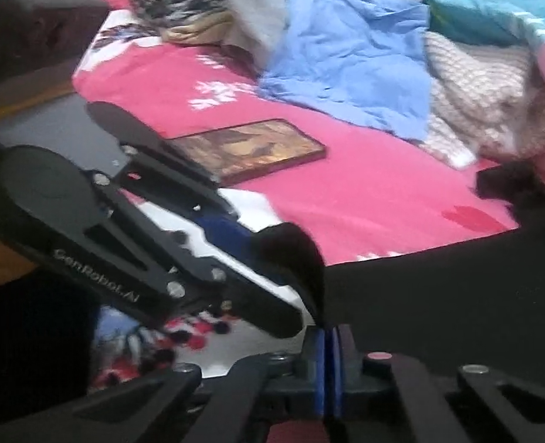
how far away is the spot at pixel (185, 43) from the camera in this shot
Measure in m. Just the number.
0.609
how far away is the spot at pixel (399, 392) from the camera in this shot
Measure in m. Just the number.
0.077
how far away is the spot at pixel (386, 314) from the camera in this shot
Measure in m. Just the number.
0.267
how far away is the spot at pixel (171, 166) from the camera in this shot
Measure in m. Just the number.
0.228
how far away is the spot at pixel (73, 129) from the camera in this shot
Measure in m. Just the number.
0.185
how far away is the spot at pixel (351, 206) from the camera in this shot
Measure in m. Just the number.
0.365
